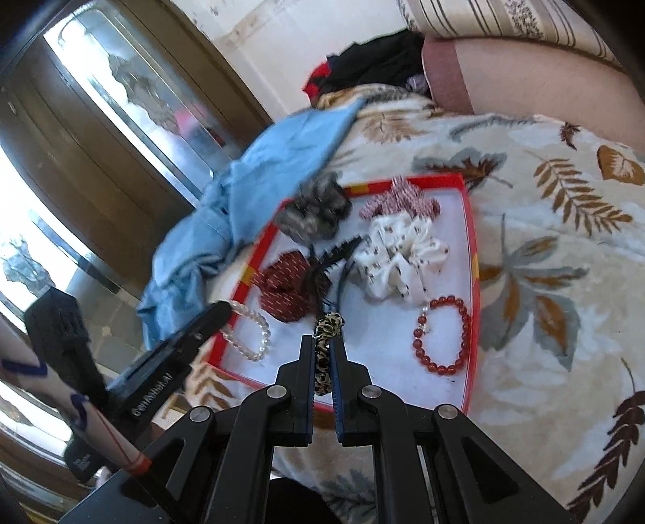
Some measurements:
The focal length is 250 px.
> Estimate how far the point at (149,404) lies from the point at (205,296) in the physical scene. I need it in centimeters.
Looks like 29.7 centimeters.
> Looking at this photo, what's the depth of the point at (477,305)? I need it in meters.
That's 0.152 meters.
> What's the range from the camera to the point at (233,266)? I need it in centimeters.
38.6 centimeters from the camera.
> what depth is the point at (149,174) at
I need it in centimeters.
The camera is 74.5 centimeters from the point at (149,174).
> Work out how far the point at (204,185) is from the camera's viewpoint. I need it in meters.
Close to 0.948 meters.
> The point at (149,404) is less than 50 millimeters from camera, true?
no
